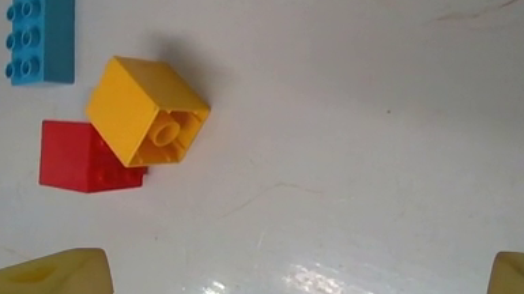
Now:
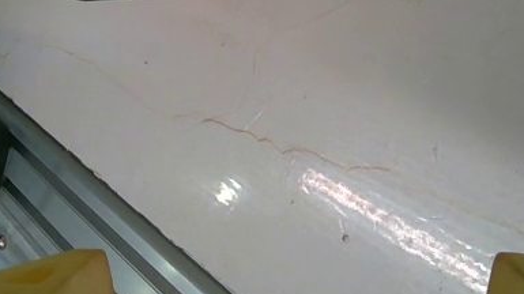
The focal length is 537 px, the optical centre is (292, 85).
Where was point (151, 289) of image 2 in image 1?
out of view
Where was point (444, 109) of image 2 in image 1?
[361, 292]
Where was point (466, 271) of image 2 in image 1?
out of view
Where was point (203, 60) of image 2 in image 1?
[139, 254]
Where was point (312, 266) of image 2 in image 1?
out of view
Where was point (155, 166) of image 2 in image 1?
out of view
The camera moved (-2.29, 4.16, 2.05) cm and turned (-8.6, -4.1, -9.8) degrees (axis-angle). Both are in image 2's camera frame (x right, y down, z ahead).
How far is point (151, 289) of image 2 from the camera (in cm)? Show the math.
Match in image 1: out of view, so can't triangulate
Depth ≈ 26.8 cm
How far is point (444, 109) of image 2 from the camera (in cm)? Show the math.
Match in image 1: (361, 292)
Lens distortion: small
With the camera's turn undone = (361, 292) rotated by (8.6, 4.1, 9.8) degrees = (368, 217)
Shift in y = 217 − 109 = 108 px
Pixels from centre = 217 − 85 = 132 px
Depth = (focal length × move down − pixels from centre × move ahead) / shift = (537 × 4.16 − 132 × 2.05) / 108 = (2233.92 − 270.6) / 108 = 1963.32 / 108 = 18.2 cm
